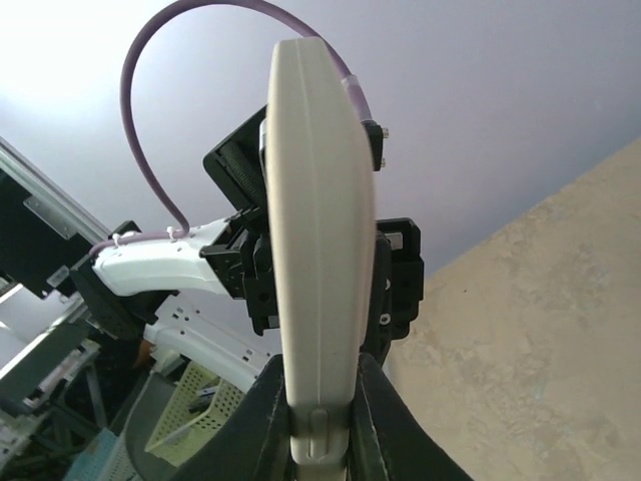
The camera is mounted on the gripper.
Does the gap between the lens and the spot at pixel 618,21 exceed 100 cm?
no
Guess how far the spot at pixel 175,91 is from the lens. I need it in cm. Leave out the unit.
66.8
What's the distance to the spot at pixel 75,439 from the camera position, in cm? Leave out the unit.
303.3
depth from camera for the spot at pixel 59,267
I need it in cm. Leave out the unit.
82.4
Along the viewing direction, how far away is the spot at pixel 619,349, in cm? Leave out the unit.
40.6
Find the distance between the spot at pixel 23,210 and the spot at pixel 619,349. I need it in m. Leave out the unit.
1.028
